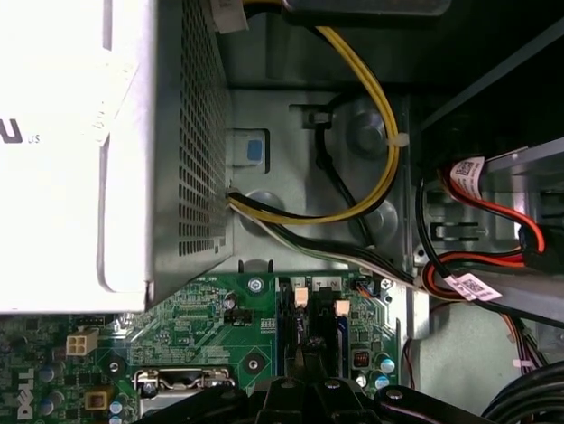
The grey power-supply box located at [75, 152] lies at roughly 0.057 meters from the camera.
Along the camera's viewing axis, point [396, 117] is 0.216 meters out.
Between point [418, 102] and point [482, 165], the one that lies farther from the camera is point [418, 102].
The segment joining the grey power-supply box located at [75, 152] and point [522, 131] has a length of 0.142 meters.
